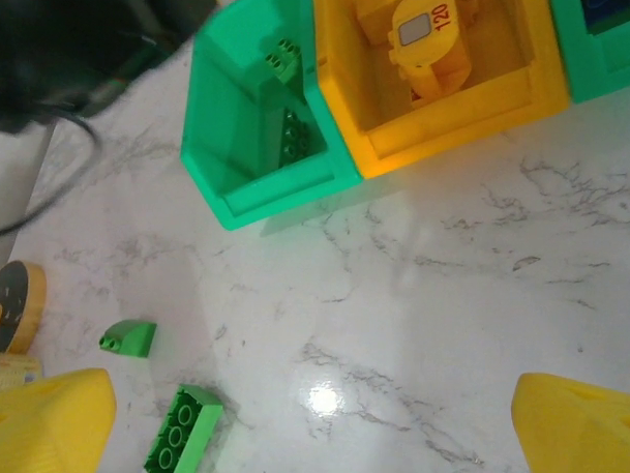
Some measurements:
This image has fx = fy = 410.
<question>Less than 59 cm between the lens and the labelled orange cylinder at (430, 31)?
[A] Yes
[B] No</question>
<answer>[A]</answer>
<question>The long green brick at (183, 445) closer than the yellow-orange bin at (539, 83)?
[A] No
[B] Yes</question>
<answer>[A]</answer>
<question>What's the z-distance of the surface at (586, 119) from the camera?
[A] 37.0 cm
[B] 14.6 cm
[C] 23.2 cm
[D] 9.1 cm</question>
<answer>[C]</answer>
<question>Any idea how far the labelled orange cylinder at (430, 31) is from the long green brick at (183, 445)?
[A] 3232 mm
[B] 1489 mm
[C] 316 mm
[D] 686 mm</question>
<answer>[C]</answer>
